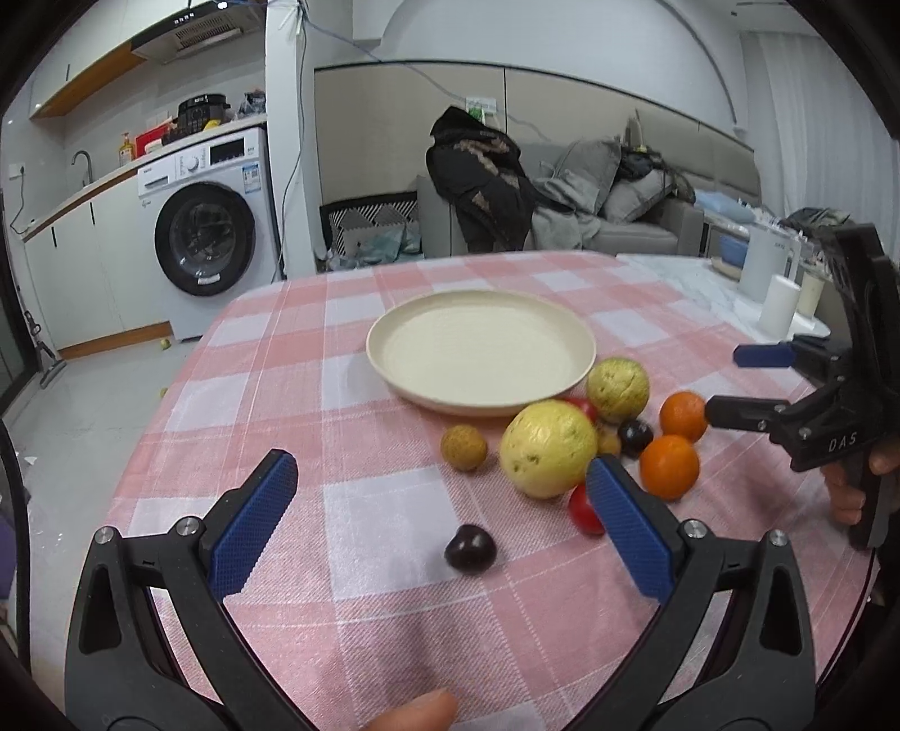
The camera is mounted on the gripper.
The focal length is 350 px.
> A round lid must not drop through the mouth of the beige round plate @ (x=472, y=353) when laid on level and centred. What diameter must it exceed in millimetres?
About 191mm.
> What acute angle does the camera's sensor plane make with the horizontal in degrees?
About 56°.
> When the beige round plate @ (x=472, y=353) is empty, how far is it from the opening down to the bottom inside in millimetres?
About 23mm.
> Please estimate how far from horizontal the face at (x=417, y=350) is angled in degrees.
About 4°.
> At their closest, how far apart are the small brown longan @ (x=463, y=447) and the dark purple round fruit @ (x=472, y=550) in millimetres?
About 48mm.
